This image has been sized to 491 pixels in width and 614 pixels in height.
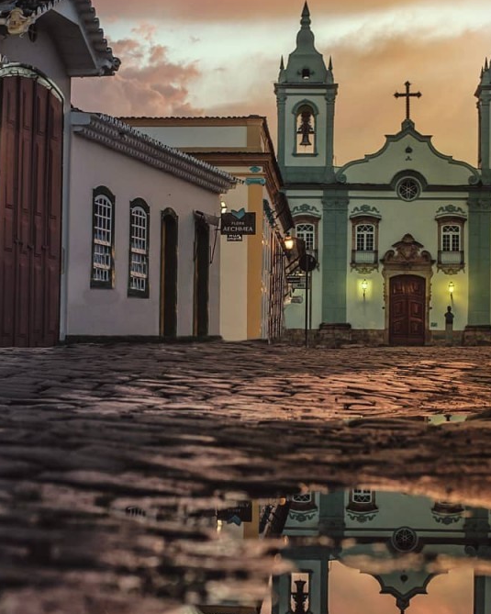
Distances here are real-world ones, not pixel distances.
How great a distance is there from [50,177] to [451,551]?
1509cm

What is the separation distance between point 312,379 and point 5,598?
7569mm

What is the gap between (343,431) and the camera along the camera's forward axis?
5222 millimetres

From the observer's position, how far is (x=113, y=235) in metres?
19.7

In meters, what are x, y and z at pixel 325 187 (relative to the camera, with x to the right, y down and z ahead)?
(3.87, -5.78, 54.14)

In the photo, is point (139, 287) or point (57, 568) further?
point (139, 287)

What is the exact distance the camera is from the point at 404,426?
5437mm

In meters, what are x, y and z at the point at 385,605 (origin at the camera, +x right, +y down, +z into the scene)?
(0.27, 0.58, 2.18)

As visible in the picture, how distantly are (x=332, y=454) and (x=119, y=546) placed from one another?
188 centimetres

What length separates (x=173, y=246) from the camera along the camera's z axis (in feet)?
74.2

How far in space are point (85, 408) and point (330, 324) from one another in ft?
157

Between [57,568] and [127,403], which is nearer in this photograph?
[57,568]

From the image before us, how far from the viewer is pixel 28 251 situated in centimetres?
1642

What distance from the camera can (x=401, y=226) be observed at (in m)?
54.5

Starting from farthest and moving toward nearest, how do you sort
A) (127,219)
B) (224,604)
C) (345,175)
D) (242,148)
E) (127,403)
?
(345,175) > (242,148) > (127,219) > (127,403) > (224,604)

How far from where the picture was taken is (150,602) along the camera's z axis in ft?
7.06

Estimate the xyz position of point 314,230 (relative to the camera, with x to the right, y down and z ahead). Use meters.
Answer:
(3.35, -3.70, 54.37)

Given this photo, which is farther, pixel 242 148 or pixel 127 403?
pixel 242 148

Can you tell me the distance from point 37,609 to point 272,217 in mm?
33882

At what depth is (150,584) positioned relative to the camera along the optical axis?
230 centimetres

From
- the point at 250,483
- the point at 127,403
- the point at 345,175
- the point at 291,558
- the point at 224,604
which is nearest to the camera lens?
the point at 224,604

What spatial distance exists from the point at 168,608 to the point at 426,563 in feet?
2.35

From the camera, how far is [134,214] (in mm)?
20690
